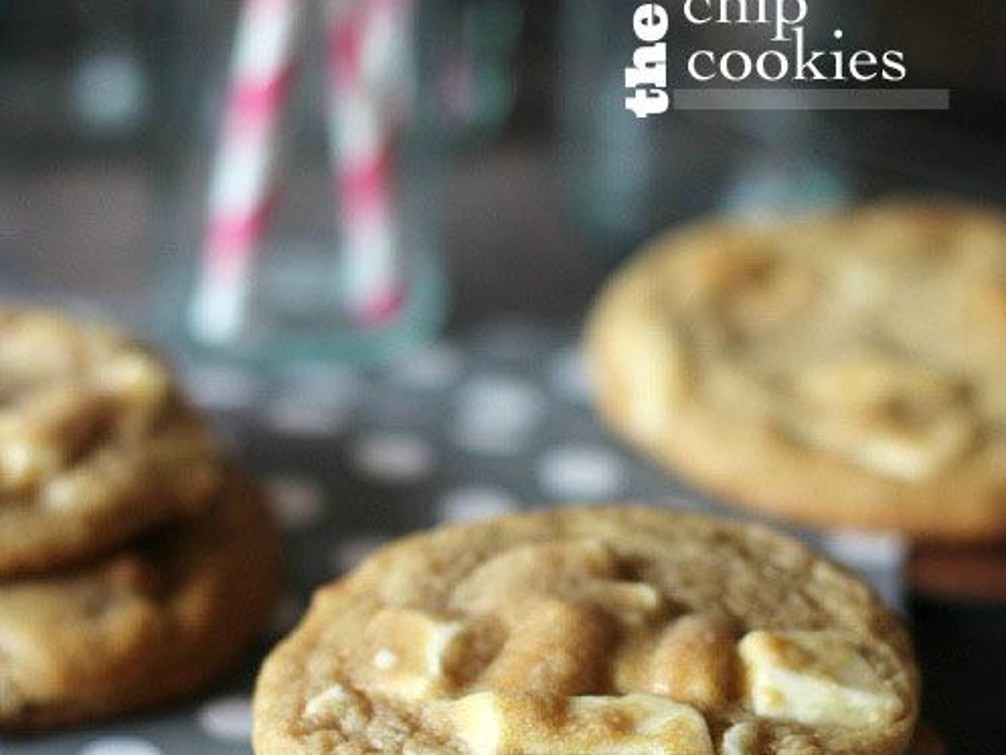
Of the pair the white chocolate chip at [583, 731] and the pink striped paper straw at [361, 144], the one farther out is the pink striped paper straw.
